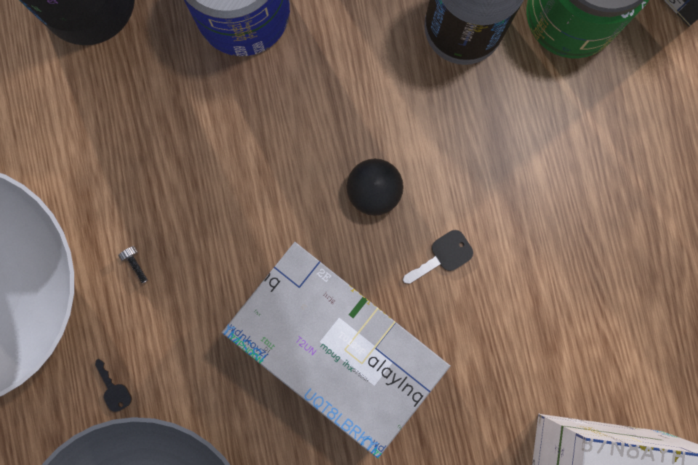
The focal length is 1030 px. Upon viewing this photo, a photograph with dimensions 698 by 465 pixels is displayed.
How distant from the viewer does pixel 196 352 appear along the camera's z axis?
783 mm

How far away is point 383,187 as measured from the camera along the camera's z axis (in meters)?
0.751

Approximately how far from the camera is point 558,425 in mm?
703

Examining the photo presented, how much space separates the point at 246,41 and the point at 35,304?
0.255m

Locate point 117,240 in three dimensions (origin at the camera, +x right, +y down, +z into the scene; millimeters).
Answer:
(-178, 6, 790)

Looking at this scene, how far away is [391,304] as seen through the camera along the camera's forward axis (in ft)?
2.580

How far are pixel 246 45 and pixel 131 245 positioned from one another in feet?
0.577

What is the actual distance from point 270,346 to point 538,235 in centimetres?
22.8

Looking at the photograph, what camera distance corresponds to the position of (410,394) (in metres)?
0.711

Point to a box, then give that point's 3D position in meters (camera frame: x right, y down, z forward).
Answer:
[336,349], at (-0.009, 0.081, 0.713)

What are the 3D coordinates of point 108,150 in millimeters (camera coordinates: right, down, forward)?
(-186, -64, 796)

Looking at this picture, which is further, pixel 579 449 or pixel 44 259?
pixel 44 259

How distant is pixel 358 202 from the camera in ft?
2.492

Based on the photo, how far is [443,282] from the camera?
78.8 centimetres

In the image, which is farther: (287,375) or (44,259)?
(44,259)

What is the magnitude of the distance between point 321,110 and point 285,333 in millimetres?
187

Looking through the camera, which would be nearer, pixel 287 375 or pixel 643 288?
pixel 287 375

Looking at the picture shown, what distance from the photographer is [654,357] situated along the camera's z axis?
78.3 cm
